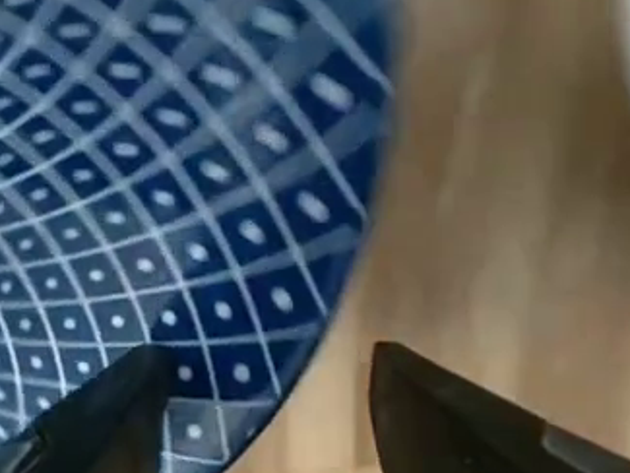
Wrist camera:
Query: Check whether the point at (24, 468) lies at a greater depth than the point at (427, 460).
Result: no
Query: Tell me how far into the scene the point at (342, 214) sits, measured from the camera.
Result: It's 9.7 centimeters away.
Query: is the point at (41, 462) more distant from the lens than the point at (448, 239)
Result: no
Query: How much farther away does the point at (629, 334) sit than the point at (97, 192)?
Result: The point at (629, 334) is farther by 2.7 centimeters.
Query: how far between the point at (342, 214) and the point at (448, 239)
Result: Best guess: 2.4 centimeters.
Query: What's the as-the-crow-flies distance from the point at (24, 468) to the point at (41, 462)?
Result: 0.2 centimeters
